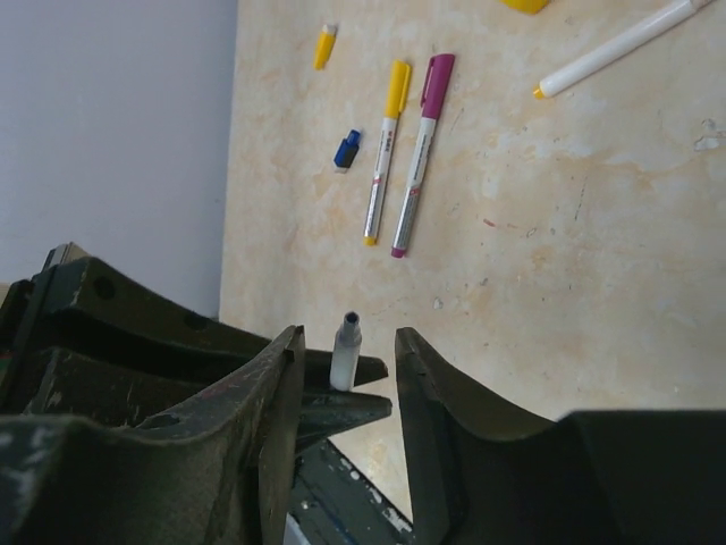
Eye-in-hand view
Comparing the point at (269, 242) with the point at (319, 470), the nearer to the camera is the point at (319, 470).
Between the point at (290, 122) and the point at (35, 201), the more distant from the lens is the point at (35, 201).
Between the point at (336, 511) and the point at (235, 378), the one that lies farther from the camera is the point at (336, 511).
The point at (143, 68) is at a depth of 67.1 cm.
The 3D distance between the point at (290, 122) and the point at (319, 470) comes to 37.4 cm.
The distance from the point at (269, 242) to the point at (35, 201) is 36.6 cm.
